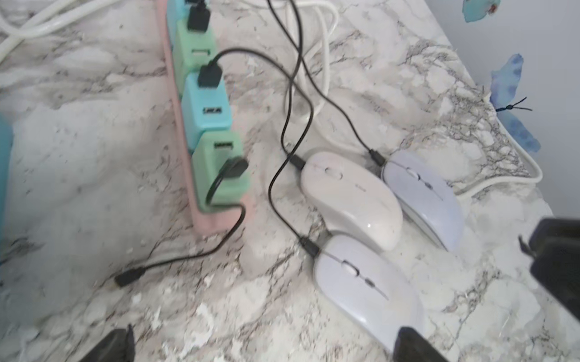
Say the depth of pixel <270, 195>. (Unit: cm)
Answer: roughly 25.8 cm
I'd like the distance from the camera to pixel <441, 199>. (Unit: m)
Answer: roughly 0.318 m
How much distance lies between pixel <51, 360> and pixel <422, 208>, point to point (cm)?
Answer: roughly 31.4 cm
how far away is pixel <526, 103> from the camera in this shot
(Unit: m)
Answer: roughly 0.497 m
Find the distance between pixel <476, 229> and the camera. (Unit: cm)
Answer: roughly 36.7 cm
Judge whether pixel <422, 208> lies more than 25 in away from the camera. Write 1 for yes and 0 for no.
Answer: 0
